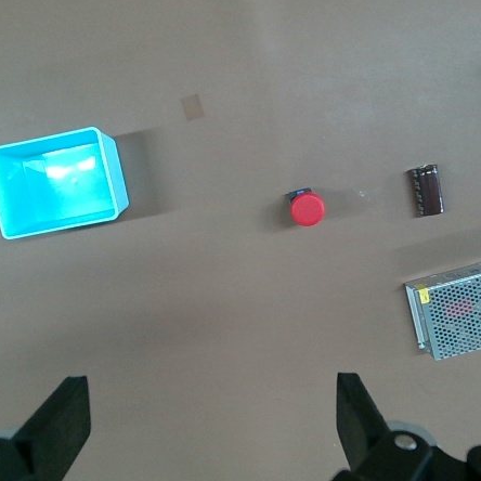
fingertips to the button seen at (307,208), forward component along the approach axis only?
12.7 in.

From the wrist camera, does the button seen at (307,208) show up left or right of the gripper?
Right.

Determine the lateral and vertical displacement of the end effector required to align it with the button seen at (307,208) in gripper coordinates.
3.3 in right, then 2.1 in up.

